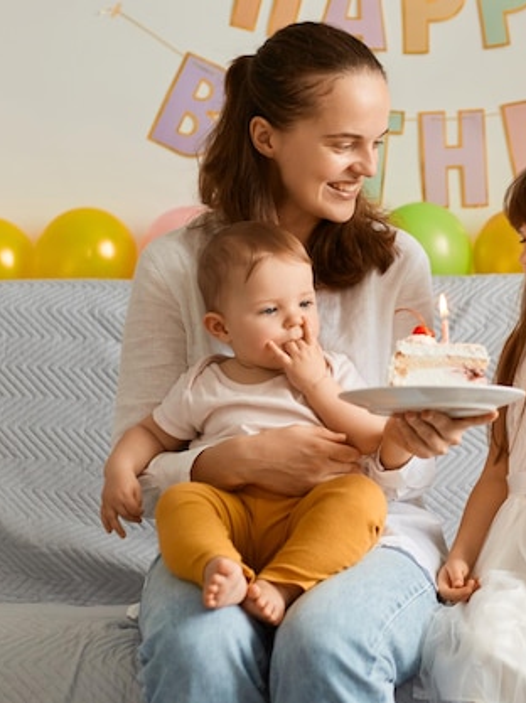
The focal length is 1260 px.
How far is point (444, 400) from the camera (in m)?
1.412
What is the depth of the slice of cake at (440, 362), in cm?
151.8
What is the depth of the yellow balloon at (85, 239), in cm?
268.6
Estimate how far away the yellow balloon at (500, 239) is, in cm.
269.1
